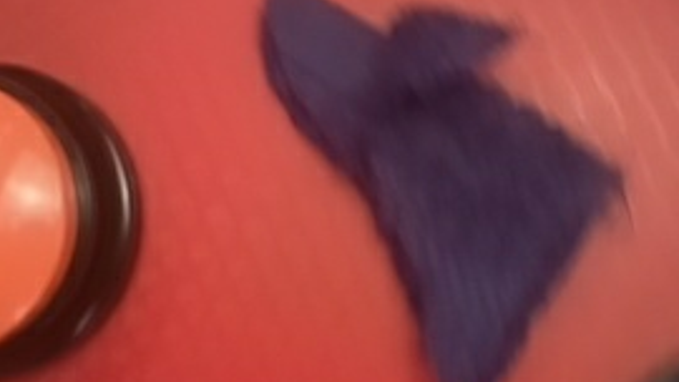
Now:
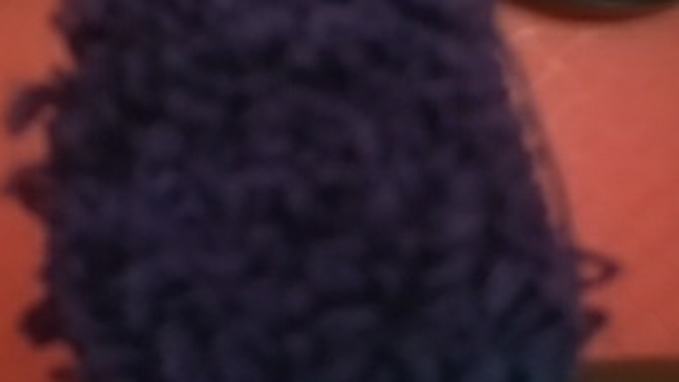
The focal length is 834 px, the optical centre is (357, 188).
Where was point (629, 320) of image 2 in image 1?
out of view
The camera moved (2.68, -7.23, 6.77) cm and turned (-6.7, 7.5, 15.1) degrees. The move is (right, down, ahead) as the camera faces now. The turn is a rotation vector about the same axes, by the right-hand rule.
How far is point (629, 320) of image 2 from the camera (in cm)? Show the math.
Match in image 1: out of view, so can't triangulate
Depth ~ 16.2 cm
